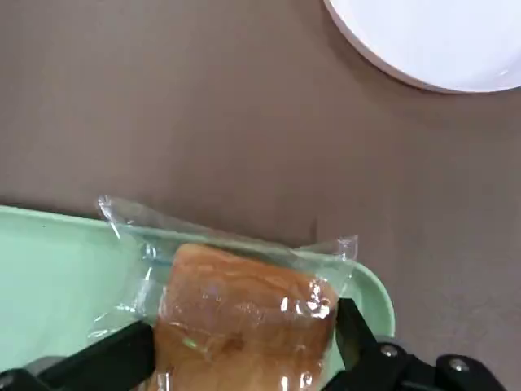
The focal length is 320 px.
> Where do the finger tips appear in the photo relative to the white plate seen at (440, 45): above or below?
Below
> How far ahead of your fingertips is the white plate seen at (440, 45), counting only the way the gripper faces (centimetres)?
5.3 cm
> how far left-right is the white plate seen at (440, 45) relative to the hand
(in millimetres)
Right 116 mm
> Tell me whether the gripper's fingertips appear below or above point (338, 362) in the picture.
Above
